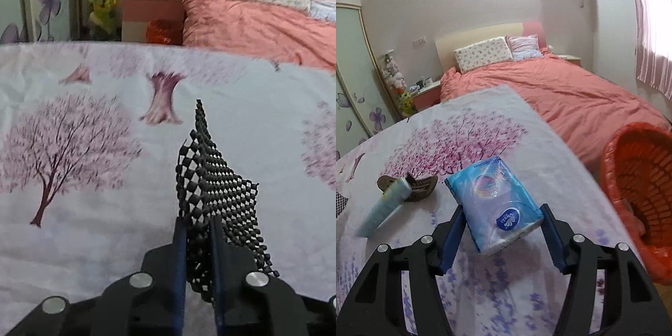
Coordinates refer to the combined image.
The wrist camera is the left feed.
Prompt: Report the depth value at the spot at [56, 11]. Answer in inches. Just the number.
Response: 61.4

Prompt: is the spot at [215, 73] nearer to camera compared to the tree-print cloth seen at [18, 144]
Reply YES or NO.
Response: NO

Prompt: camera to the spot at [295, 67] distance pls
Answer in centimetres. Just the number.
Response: 37.0

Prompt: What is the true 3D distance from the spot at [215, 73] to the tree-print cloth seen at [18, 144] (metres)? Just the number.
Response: 0.236

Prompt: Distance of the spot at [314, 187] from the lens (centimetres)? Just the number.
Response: 21.1

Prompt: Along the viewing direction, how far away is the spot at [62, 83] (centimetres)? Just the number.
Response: 28.7

